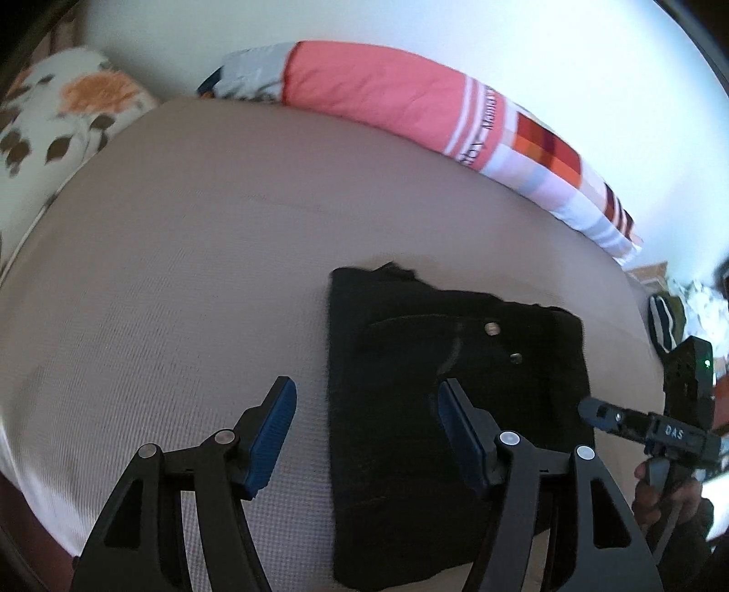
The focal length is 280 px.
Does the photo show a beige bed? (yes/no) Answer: Yes
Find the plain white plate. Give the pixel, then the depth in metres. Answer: Not visible
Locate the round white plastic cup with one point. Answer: Not in this picture
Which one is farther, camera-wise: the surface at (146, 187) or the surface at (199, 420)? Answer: The surface at (146, 187)
